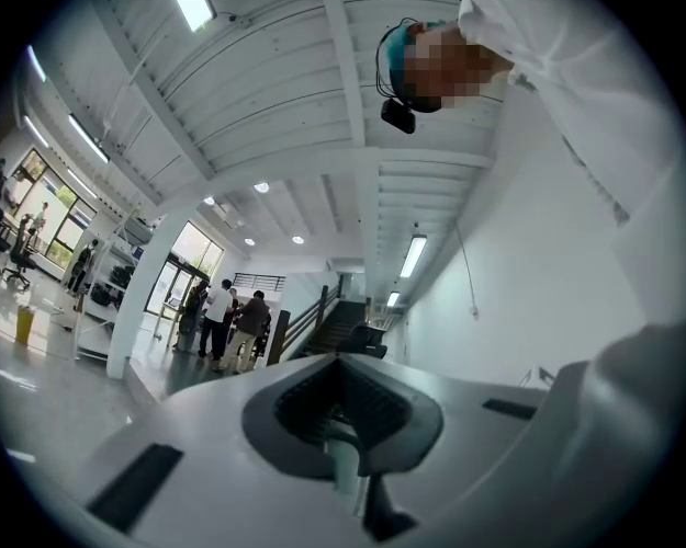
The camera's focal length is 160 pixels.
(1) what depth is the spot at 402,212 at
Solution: 2.02m
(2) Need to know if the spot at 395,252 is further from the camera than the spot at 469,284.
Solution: yes
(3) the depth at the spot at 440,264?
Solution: 2.49m
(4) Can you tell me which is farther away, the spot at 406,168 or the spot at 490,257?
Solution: the spot at 406,168
